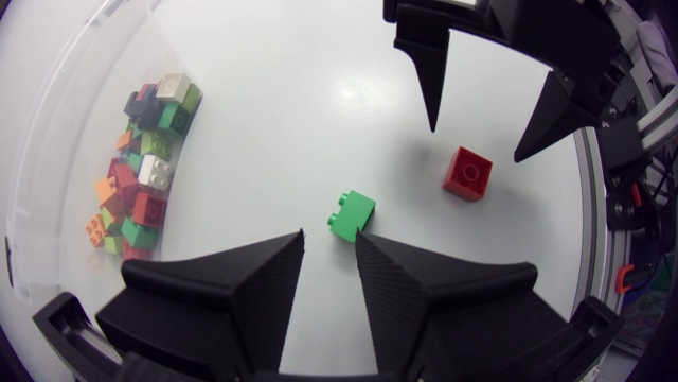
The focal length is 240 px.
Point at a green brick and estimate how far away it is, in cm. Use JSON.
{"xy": [350, 221], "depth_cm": 15.7}
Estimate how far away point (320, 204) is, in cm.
19.5
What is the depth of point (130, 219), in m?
0.17
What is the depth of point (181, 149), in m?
0.24
